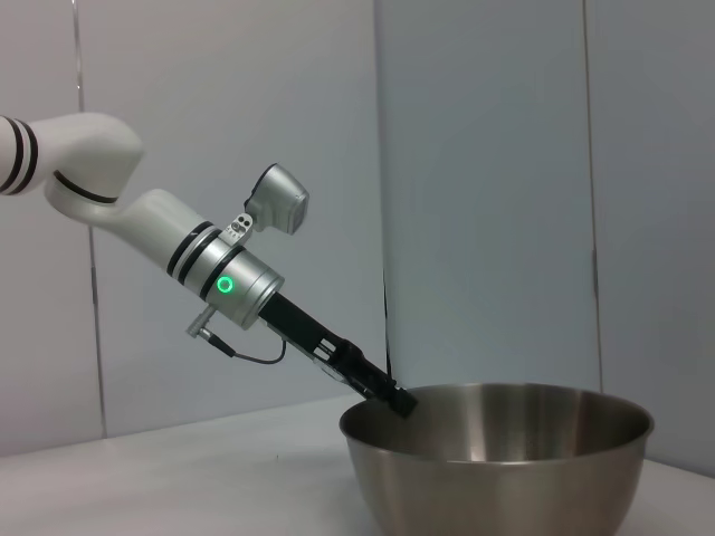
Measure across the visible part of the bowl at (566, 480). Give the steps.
Real span ≈ 18.1 cm
Opposite edges: (352, 460), (642, 460)
Span in pixels = 642 - 352 = 290 px
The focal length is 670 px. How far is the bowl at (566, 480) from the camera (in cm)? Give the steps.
Depth = focal length * real span / span in pixels = 670 * 18.1 / 290 = 41.8 cm
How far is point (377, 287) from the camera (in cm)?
103.2
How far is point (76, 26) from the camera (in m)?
0.806
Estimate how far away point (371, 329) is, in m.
1.028
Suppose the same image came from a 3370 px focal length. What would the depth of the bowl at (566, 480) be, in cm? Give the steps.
Depth = focal length * real span / span in pixels = 3370 * 18.1 / 290 = 210.3 cm
